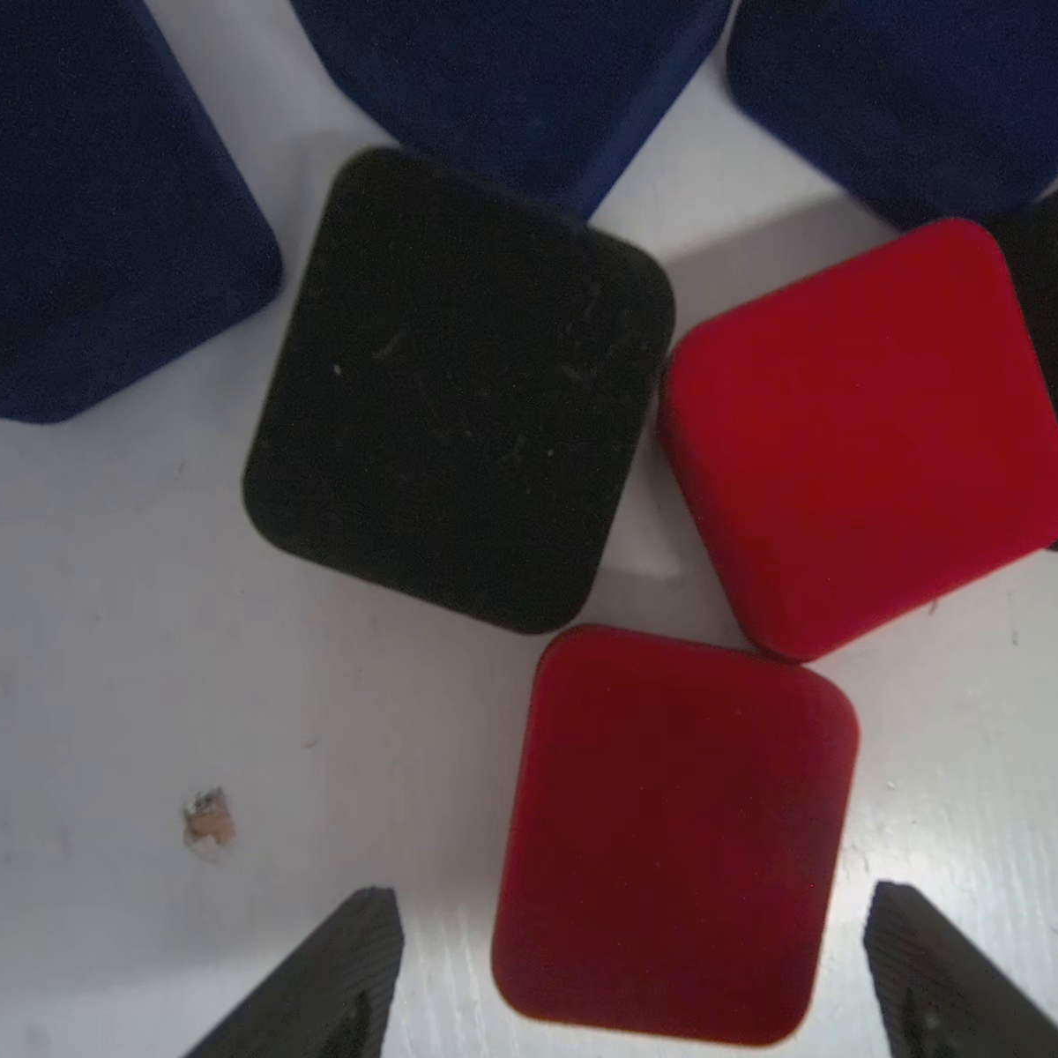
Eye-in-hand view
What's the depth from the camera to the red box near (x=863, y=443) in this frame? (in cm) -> 10.3 cm
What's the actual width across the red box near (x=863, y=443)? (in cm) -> 6.4 cm
